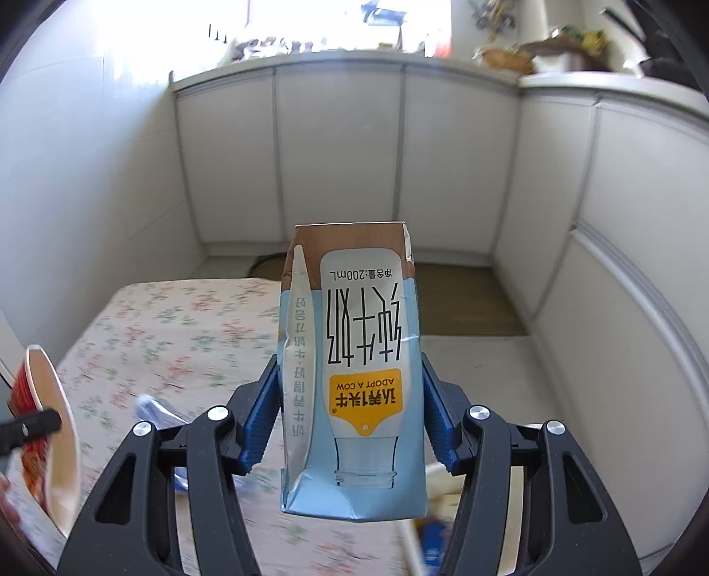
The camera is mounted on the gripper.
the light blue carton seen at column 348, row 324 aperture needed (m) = 0.052
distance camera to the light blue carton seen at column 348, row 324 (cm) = 10.3
